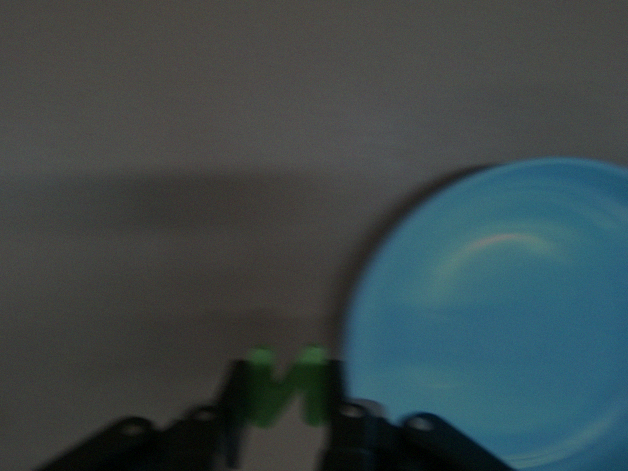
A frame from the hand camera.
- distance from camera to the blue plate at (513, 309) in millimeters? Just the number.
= 211
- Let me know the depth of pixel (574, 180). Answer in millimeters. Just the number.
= 192
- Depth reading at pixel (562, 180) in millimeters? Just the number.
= 192
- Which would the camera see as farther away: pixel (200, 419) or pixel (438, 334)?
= pixel (438, 334)
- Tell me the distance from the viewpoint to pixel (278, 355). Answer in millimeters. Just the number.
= 218
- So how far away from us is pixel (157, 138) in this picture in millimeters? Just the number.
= 200
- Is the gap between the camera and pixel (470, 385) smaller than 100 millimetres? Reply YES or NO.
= NO
